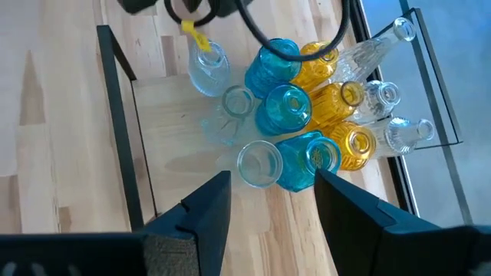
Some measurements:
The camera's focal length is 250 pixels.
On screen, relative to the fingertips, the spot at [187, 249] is lower.
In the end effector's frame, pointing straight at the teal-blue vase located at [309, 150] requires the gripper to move down.
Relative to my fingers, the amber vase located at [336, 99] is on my right.
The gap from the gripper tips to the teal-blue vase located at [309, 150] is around 0.181 metres.
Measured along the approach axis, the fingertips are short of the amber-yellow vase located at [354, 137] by 0.217 metres.
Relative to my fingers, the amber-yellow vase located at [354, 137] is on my right.
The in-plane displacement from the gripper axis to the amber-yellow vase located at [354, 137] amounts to 0.128 metres to the right and 0.061 metres down.
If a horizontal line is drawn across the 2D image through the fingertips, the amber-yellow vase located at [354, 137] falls above it.
